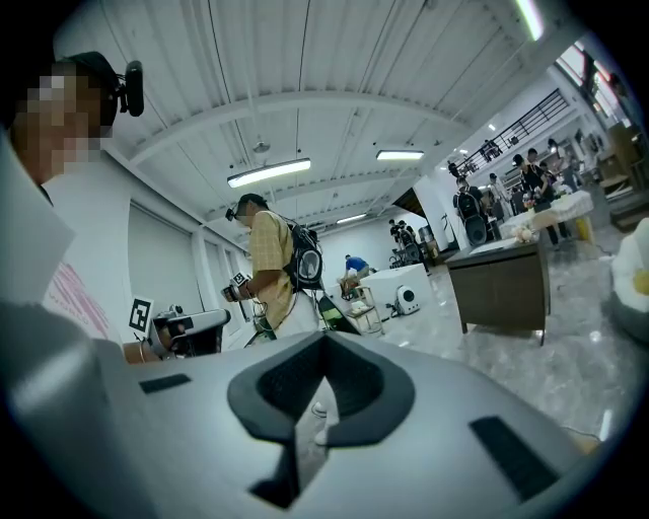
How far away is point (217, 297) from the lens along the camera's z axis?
2288mm

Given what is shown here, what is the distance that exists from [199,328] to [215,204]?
2.894 meters

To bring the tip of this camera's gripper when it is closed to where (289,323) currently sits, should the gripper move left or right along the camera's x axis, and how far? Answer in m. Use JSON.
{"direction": "left", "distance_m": 0.170}

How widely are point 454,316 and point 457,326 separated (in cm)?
20.1

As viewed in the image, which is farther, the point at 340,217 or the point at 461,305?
the point at 340,217

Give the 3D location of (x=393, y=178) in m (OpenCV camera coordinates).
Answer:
(1.450, -1.636, 2.932)

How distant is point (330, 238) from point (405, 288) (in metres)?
2.517

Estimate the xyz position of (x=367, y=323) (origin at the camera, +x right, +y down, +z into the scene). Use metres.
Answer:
(0.584, 0.971, 2.019)

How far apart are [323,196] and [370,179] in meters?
1.036

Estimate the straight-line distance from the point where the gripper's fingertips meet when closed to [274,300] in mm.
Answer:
653

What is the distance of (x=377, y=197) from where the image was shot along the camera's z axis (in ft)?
12.801

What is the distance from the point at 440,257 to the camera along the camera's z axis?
3.286 meters

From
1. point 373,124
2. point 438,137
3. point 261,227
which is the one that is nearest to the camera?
point 261,227

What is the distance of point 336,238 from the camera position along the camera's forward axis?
13.398ft

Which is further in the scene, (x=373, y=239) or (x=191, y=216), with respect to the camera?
(x=373, y=239)

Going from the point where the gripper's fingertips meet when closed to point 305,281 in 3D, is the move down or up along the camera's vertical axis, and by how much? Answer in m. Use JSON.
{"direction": "down", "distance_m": 0.071}

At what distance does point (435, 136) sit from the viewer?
191.8cm

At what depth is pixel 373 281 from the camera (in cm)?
252.6

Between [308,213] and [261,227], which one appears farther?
[308,213]

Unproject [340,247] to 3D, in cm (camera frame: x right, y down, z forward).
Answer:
(37.3, -19.6, 405.0)

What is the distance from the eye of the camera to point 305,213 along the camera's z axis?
12.505 feet

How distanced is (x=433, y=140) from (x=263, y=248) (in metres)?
3.297

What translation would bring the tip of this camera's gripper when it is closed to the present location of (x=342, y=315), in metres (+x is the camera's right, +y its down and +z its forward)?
(0.080, 0.224, 0.564)

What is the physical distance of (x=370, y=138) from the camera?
74.13 inches

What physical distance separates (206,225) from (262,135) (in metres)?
1.904

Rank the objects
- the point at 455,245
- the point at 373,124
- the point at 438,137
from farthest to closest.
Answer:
1. the point at 455,245
2. the point at 438,137
3. the point at 373,124

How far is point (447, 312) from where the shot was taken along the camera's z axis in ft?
4.772
